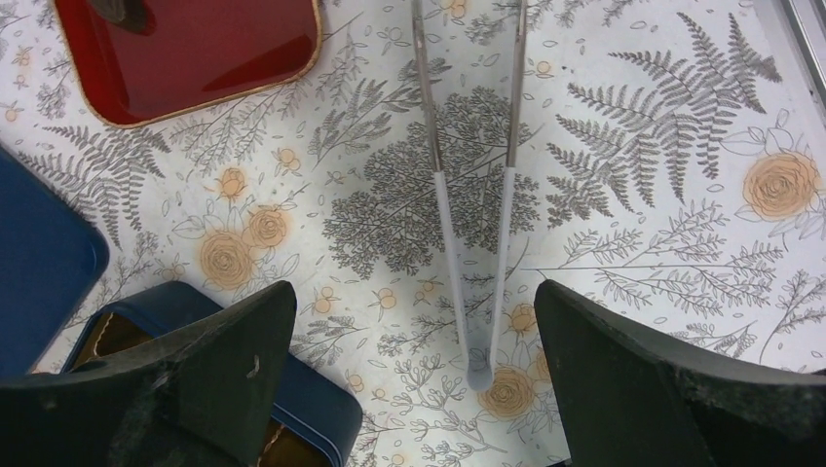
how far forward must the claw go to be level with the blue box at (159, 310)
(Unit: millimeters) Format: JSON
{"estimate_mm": 53}
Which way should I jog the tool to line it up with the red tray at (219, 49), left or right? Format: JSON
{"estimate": "left"}
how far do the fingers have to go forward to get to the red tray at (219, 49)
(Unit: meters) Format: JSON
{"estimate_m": 0.192}
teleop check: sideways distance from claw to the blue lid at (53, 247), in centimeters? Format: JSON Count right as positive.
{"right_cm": -27.4}
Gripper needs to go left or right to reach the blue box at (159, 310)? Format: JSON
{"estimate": "left"}
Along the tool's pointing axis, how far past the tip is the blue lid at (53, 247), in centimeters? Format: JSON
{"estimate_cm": 11.4}
